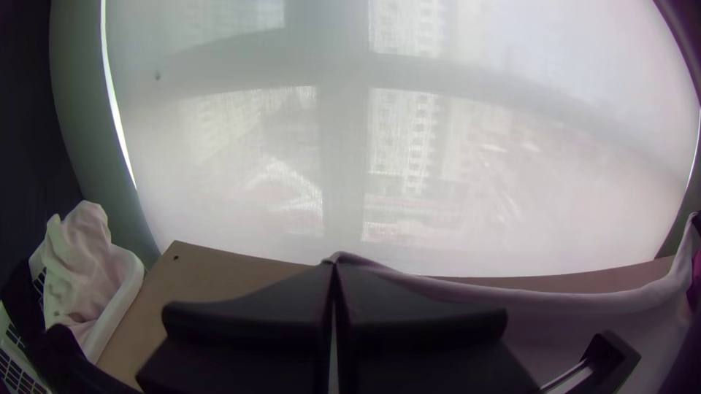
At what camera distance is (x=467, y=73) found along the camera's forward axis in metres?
0.300

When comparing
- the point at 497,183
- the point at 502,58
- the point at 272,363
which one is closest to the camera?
the point at 272,363

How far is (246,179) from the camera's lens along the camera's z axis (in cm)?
46.0

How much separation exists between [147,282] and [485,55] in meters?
0.532

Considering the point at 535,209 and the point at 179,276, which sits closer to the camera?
the point at 179,276

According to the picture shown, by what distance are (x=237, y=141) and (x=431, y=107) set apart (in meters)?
0.330

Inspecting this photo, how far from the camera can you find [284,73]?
0.345m

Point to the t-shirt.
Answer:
(584, 309)

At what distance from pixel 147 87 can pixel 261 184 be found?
33.4 centimetres

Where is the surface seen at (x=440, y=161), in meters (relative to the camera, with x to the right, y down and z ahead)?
(0.177, -0.066, 0.384)

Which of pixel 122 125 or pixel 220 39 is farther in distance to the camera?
pixel 122 125

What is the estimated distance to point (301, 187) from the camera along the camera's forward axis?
0.452 m

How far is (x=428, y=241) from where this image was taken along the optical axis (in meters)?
0.468

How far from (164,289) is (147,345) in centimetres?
6.8

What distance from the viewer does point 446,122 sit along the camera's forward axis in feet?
1.146

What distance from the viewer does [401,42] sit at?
0.296 metres

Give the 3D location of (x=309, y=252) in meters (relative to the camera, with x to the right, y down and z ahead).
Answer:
(-0.051, 0.109, 0.530)

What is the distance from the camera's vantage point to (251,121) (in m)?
0.396
